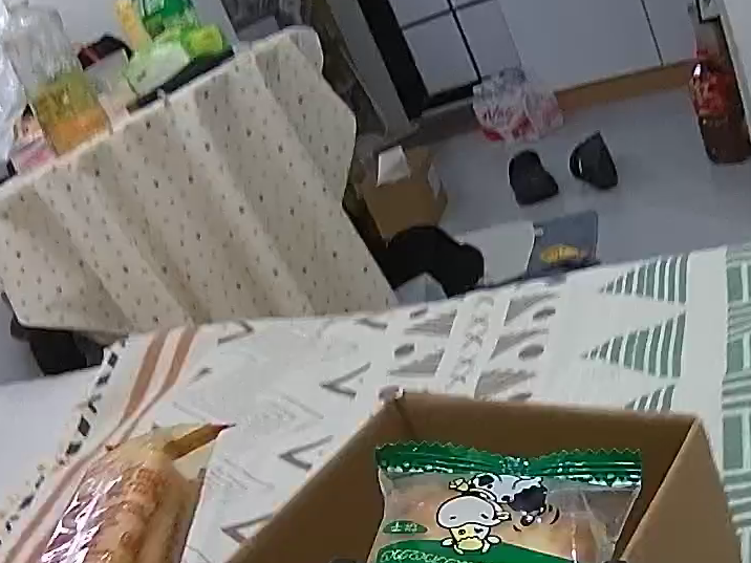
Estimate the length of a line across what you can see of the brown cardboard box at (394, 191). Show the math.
True span ≈ 22.2 cm
Edge pixels: (364, 202), (438, 177)
Span in pixels = √((438 - 364)² + (202 - 177)²) = 78 px
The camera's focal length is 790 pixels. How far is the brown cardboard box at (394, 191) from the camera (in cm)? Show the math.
Depth = focal length · true span / span in pixels = 790 · 22.2 / 78 = 224.8 cm
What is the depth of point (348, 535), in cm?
34.1
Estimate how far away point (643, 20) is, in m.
2.403
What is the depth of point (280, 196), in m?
0.960
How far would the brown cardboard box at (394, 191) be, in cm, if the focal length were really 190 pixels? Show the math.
Depth = focal length · true span / span in pixels = 190 · 22.2 / 78 = 54.1 cm
